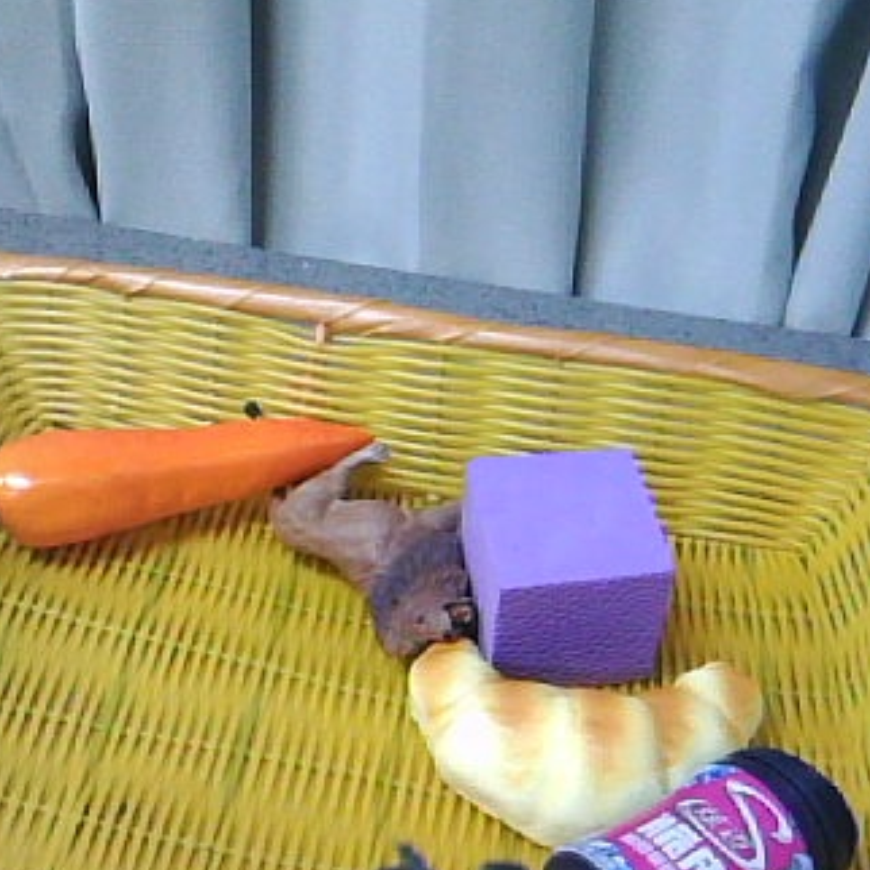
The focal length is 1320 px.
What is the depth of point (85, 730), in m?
0.433
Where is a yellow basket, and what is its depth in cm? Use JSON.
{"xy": [144, 738], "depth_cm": 43.4}
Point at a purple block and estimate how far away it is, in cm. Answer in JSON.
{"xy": [571, 560], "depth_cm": 42.7}
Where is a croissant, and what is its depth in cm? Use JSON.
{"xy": [563, 763], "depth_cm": 39.7}
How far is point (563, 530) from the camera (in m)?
0.436
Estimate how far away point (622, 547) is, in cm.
43.2
